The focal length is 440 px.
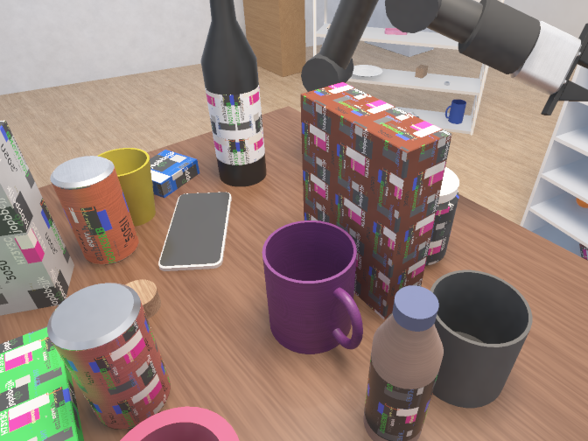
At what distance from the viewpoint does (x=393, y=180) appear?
0.38m

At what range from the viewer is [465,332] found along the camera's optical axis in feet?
1.50

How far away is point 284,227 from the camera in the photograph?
1.485 ft

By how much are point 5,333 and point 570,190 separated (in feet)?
4.96

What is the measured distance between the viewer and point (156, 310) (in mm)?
505

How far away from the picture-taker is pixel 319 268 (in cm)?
49.6

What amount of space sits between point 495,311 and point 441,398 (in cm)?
9.9

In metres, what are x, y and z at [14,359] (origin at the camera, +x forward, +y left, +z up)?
(0.442, 0.264, -0.132)

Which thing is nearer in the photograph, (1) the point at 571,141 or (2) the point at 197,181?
(2) the point at 197,181

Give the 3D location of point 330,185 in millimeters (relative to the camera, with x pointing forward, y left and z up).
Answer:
(470, -39, 37)

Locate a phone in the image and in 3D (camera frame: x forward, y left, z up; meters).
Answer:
(197, 232), at (0.604, 0.129, -0.016)

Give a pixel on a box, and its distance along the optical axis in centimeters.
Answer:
[171,171], 69.1 centimeters

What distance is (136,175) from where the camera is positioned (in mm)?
583

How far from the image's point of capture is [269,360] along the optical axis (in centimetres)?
44.9

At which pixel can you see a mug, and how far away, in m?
[482,321], 0.435 m

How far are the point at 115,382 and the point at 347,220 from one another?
0.26m

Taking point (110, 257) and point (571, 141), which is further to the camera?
point (571, 141)

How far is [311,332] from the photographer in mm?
431

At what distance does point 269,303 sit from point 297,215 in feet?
0.71
